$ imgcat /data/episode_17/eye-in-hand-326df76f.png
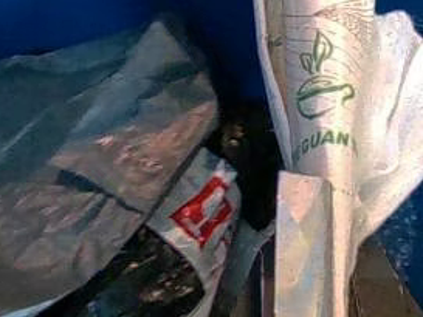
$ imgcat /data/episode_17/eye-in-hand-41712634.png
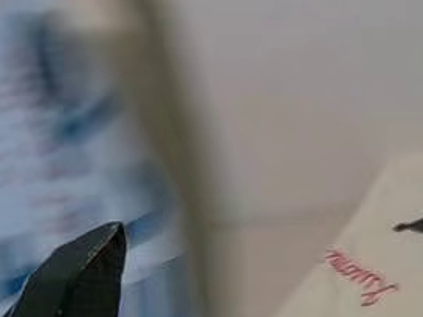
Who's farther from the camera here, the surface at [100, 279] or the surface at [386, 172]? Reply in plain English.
The more distant is the surface at [386, 172].
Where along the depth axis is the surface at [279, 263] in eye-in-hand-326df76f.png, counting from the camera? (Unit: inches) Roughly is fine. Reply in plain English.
3 in.
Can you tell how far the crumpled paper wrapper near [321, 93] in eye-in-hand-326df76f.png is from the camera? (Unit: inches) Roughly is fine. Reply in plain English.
It's 4 in away.
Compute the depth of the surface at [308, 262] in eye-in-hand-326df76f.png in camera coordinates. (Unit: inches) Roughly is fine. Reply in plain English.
I'd say 3 in.
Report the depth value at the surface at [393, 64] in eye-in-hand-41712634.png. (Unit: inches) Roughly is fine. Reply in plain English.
It's about 34 in away.
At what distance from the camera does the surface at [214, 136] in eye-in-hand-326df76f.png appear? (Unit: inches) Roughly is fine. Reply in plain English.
Around 12 in.
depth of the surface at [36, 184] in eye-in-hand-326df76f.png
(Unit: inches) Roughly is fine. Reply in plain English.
11 in.
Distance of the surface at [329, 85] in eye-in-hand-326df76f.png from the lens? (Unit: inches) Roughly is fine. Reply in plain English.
I'd estimate 4 in.
